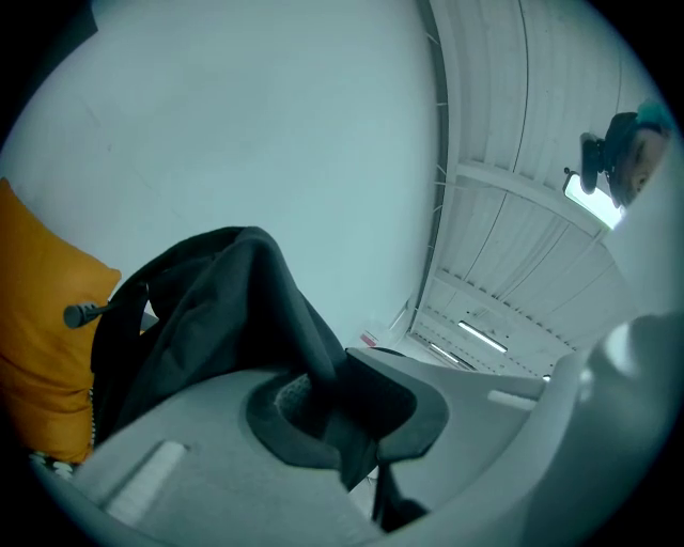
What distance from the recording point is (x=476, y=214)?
4.660 feet

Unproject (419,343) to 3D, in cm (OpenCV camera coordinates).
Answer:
(292.8, 264.7, 533.2)

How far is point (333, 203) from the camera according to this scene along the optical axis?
686 millimetres

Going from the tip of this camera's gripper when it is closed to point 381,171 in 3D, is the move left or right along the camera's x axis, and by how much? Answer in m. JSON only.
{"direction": "right", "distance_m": 0.217}

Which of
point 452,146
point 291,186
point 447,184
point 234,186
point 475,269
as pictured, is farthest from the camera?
point 475,269

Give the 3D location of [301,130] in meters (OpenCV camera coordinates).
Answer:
(-0.127, -0.470, 0.426)

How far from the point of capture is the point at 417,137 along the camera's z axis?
86.2cm

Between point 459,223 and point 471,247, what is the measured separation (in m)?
0.395

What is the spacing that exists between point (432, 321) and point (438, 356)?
85.04 inches

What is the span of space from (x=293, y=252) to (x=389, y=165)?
2.438ft

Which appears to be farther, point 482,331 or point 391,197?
point 482,331

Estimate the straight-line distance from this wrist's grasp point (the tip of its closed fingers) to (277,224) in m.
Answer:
0.541

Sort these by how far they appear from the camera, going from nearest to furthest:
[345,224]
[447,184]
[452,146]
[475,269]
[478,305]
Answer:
[345,224] → [452,146] → [447,184] → [475,269] → [478,305]

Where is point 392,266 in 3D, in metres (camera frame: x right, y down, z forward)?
(0.504, -0.053, 1.503)

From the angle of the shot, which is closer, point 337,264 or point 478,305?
point 337,264

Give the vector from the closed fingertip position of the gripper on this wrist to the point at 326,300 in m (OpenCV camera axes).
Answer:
(-0.093, 0.125, 0.878)

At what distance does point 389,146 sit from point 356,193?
361 millimetres

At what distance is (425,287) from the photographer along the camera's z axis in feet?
9.815

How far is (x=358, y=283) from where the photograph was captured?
1177 millimetres

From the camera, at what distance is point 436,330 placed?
4.158 m

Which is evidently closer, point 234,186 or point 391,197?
point 234,186

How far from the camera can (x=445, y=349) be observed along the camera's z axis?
14.921 ft

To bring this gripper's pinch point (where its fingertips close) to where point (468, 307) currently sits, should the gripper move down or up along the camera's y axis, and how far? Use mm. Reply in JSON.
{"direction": "down", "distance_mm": 644}

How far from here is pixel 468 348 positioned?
363.5cm

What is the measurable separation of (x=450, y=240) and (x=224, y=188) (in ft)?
8.132

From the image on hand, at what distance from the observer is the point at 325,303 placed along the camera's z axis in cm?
100.0

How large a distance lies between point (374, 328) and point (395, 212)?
113.9cm
